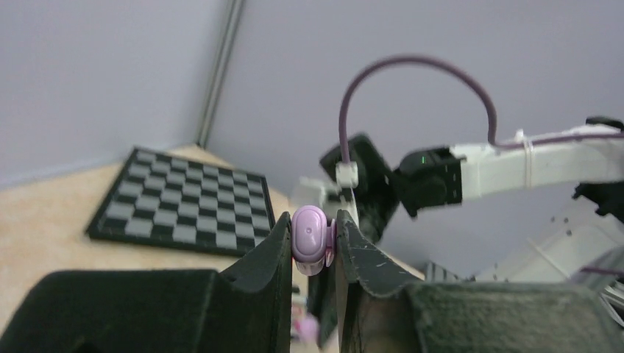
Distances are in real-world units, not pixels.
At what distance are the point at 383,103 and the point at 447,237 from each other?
0.36 m

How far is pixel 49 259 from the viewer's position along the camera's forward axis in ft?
1.42

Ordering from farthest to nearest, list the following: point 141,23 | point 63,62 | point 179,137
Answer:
point 179,137 > point 141,23 > point 63,62

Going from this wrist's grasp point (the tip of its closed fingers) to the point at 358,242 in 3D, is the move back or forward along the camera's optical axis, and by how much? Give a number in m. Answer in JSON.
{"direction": "back", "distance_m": 0.046}

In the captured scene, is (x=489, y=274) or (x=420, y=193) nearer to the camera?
(x=420, y=193)

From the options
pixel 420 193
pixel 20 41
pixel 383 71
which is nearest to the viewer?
pixel 420 193

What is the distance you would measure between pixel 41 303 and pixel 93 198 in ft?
2.13

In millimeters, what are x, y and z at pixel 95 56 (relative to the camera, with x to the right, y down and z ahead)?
(-398, -215, 563)

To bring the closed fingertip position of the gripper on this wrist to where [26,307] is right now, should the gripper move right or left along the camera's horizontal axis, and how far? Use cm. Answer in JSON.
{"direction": "left", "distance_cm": 3.0}

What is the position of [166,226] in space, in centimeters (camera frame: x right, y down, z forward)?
(-25.8, 8.6, 54.2)

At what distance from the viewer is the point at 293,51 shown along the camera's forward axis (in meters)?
0.79

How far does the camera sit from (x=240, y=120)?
89.9 centimetres

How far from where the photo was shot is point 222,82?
2.911 feet

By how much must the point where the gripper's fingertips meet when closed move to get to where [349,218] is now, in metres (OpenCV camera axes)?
(0.013, -0.002, -0.019)

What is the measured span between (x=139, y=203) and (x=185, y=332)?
61.9 cm

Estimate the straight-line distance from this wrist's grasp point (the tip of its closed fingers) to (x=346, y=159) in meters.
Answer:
0.23

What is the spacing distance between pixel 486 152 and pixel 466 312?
15.43 inches

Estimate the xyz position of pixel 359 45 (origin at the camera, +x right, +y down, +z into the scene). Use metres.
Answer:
(0.098, -0.303, 0.736)

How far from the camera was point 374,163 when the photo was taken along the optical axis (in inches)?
15.06

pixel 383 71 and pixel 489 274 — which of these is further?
pixel 383 71

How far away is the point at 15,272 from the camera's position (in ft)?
1.31

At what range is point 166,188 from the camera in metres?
0.64

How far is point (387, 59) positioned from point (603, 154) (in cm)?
37.2

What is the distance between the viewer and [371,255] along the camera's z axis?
0.299 feet

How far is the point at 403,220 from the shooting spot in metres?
0.81

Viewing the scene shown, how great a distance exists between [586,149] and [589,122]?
0.227ft

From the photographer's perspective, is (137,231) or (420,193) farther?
(137,231)
